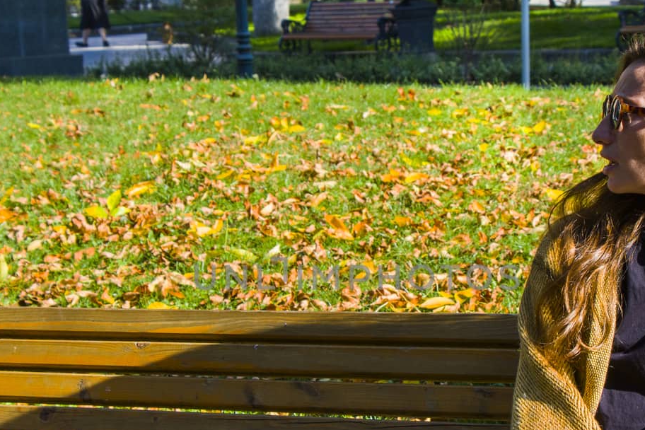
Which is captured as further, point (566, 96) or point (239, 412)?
point (566, 96)

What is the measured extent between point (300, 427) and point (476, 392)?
487 mm

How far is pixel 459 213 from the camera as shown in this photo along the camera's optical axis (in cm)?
621

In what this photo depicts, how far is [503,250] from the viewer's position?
565cm

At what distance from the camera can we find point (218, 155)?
7.66 m

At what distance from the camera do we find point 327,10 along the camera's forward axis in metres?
19.6

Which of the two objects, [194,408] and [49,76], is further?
[49,76]

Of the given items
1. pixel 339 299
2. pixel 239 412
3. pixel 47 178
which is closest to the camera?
pixel 239 412

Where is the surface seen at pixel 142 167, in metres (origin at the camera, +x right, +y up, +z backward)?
(-1.12, 0.29, -7.53)

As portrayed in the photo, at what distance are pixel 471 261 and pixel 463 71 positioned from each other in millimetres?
7385

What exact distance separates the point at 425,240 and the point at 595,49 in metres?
10.9

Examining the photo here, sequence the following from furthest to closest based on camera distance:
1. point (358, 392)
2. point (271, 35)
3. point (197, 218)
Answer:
point (271, 35), point (197, 218), point (358, 392)

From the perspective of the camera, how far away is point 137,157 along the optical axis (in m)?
7.85

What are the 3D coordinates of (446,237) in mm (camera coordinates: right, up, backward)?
(607, -112, -5855)

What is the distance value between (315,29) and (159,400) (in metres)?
16.4

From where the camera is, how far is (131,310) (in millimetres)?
3364

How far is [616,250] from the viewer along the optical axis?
270 centimetres

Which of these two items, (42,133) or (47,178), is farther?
(42,133)

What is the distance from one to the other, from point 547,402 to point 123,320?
51.5 inches

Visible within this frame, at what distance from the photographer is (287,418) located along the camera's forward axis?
3.24 meters

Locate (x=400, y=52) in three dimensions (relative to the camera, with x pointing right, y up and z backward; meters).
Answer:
(1.02, 2.11, -15.71)

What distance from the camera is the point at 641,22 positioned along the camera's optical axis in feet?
54.6

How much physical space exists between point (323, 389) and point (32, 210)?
163 inches
